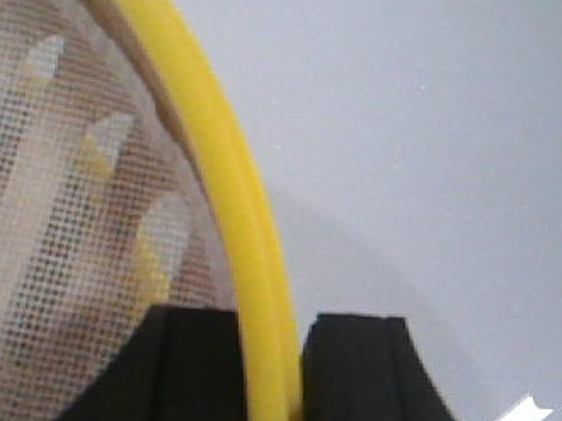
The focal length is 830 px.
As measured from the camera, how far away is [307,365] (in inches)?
4.07

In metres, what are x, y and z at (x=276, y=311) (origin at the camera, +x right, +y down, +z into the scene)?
(-0.001, 0.012, 0.100)

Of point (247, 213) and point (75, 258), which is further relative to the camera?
point (75, 258)

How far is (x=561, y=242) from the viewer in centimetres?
24.3

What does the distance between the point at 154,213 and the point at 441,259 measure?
0.117m

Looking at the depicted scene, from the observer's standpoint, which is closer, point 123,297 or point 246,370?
point 246,370

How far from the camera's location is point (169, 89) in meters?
0.108

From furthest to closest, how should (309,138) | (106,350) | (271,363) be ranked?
(309,138)
(106,350)
(271,363)

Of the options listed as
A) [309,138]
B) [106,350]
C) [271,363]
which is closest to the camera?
[271,363]

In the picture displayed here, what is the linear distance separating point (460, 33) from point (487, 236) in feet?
0.205

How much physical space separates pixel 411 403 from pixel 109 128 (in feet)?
0.258

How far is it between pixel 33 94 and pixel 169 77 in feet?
0.174

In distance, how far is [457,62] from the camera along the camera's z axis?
0.823 feet

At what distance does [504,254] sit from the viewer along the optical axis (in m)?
0.240

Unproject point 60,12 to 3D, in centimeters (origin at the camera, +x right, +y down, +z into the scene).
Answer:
(-4.0, -3.6, 14.9)

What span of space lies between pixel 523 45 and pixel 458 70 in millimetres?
22

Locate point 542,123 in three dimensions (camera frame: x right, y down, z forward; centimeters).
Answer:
(7.8, -2.6, 24.9)

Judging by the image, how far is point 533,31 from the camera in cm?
25.5

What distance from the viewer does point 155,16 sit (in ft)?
0.362

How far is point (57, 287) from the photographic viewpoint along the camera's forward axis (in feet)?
0.469

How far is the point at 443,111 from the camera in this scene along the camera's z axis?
247mm

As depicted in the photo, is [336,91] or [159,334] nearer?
[159,334]

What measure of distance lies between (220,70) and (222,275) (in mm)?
124
